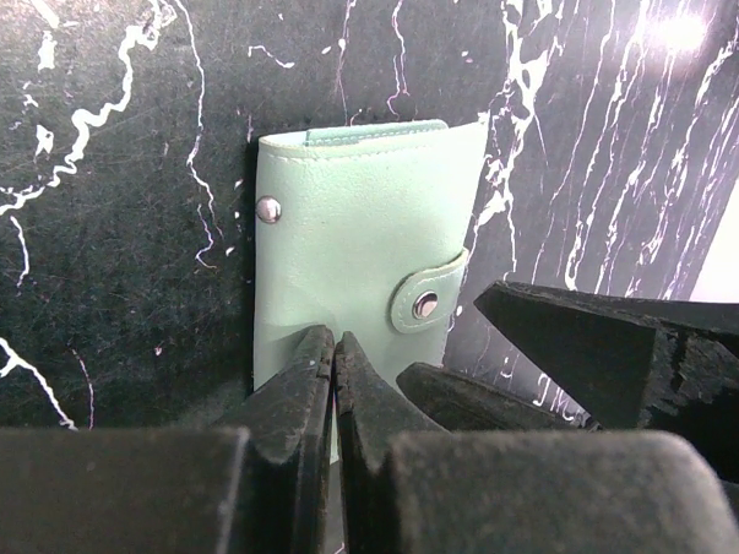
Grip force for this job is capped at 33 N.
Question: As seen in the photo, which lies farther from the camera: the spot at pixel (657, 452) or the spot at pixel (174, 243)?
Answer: the spot at pixel (174, 243)

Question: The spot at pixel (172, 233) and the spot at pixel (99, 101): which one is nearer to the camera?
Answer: the spot at pixel (99, 101)

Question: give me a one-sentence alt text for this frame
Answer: A mint green wallet-like case lies on a black marble-look surface with white veins, with dark gripper fingers in front of it.

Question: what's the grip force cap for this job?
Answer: The grip force cap is 33 N.

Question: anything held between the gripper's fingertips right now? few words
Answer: Nothing visible between the tips

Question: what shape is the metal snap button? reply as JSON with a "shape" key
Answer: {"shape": "round"}

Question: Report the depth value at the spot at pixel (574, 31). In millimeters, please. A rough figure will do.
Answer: 217 mm

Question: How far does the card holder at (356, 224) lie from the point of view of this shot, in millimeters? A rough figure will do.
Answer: 137 mm

